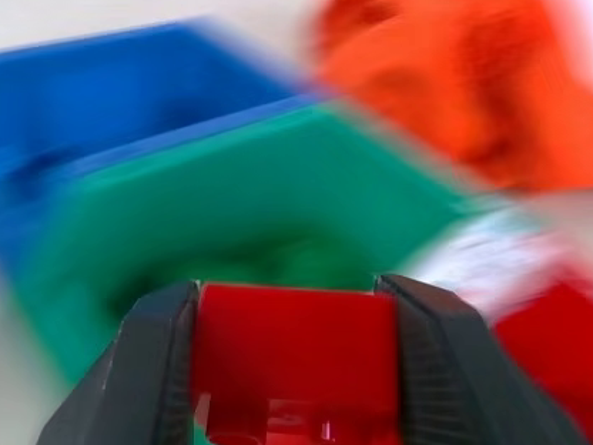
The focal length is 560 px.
the point at [322, 397] distance to camera (inches): 3.2
the small red studded plastic brick at [287, 364] depth value (inches): 3.3
depth reading for the point at [459, 124] (inches): 14.3
camera distance the point at [367, 96] minus the point at [300, 372] (inches): 11.3
the point at [411, 341] camera distance (inches): 3.2
